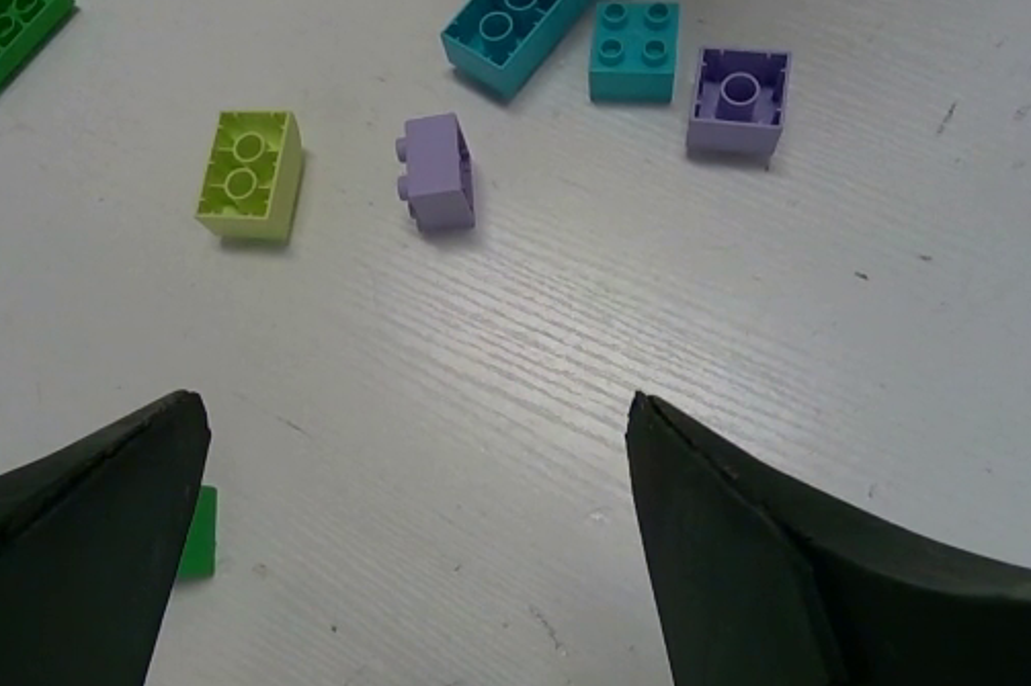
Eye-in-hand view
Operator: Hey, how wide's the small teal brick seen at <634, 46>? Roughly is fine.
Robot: Roughly 0.03 m.
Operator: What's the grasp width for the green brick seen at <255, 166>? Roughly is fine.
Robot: roughly 0.04 m
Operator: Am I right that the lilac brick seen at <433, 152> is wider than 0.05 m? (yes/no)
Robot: No.
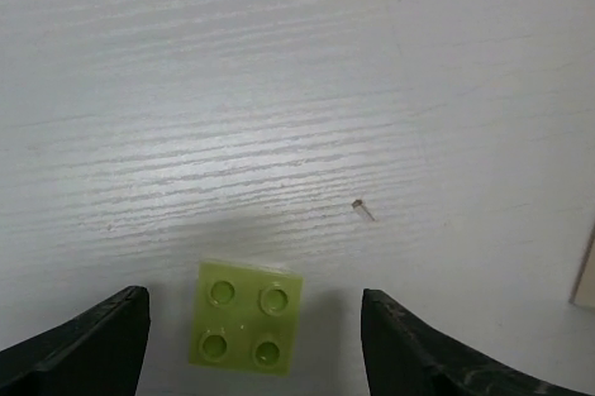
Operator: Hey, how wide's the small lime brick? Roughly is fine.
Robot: Roughly 0.03 m.
